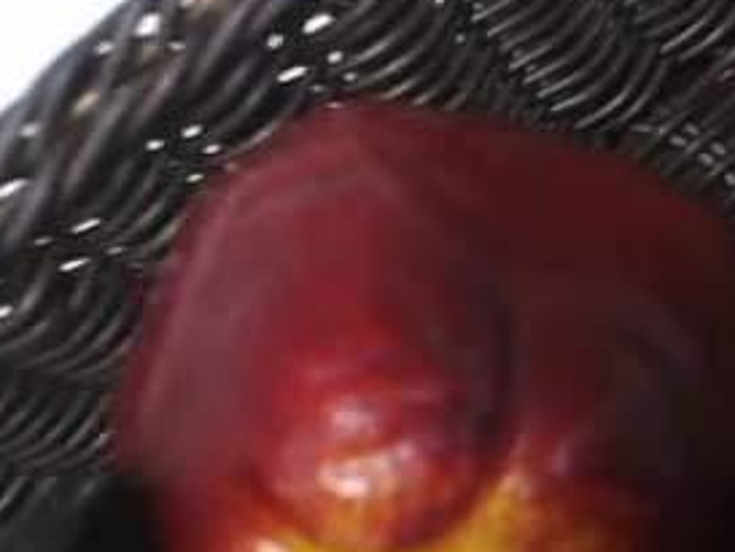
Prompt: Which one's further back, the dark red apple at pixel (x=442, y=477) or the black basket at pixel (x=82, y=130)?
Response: black basket

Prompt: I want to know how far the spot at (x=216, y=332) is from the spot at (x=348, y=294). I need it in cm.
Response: 1.5

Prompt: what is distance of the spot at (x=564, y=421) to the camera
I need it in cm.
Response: 11.0

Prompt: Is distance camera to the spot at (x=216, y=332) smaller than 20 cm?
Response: Yes.

